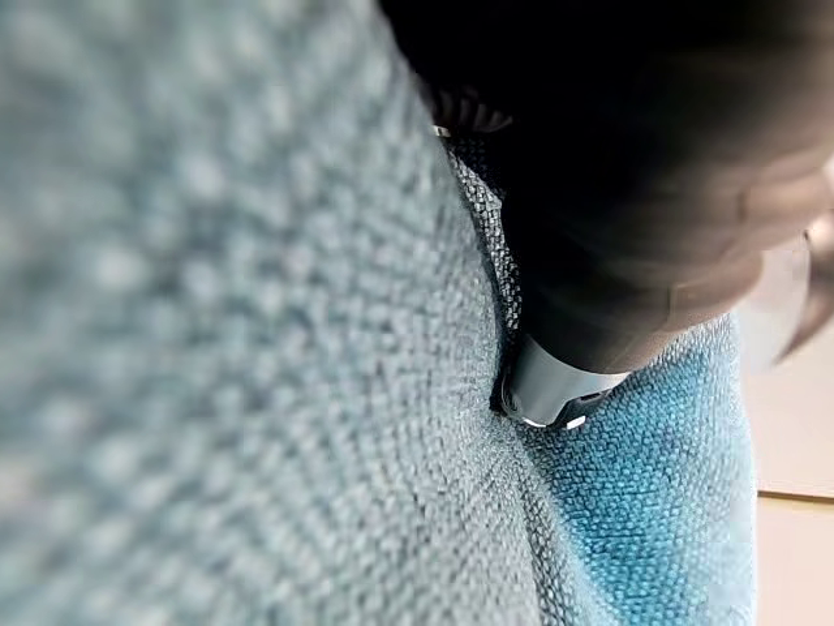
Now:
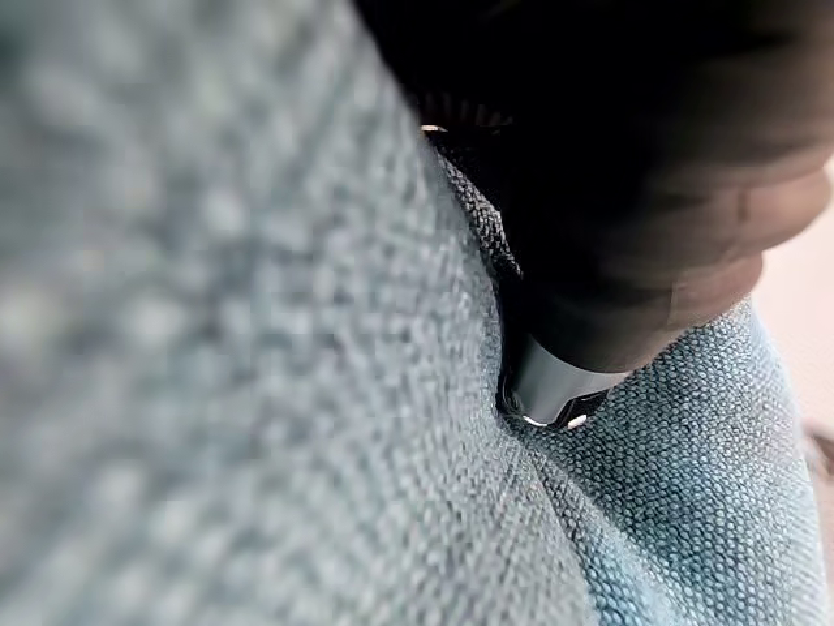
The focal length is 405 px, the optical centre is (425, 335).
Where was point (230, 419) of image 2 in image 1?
moved
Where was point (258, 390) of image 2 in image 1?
moved
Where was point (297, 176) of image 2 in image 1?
moved
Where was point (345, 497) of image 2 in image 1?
moved
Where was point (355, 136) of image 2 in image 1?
moved
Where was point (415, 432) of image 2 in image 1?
moved
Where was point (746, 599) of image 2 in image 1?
out of view
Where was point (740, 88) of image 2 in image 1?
on the gripper
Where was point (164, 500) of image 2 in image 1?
moved
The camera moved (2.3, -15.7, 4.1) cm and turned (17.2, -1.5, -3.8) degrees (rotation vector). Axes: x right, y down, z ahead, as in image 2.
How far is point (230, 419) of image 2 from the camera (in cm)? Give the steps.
Same point in image 1: it moved, so can't triangulate
Depth ≈ 3.9 cm
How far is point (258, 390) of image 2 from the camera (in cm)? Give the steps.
Same point in image 1: it moved, so can't triangulate
Depth ≈ 4.0 cm
